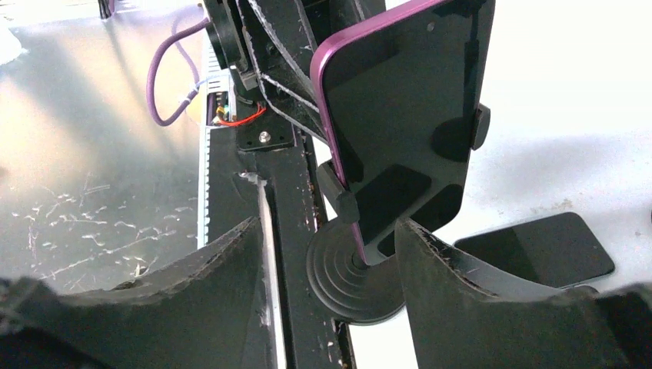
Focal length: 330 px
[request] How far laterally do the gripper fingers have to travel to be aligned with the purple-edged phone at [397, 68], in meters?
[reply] From here, 0.025 m right.
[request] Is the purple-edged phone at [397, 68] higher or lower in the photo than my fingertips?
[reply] The purple-edged phone at [397, 68] is higher in the photo.
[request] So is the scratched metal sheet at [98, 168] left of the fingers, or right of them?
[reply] left
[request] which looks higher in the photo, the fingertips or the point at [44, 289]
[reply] In the photo, the fingertips appear higher than the point at [44, 289].
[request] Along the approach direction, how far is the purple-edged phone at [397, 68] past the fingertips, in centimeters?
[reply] 2.6 cm in the pointing direction.
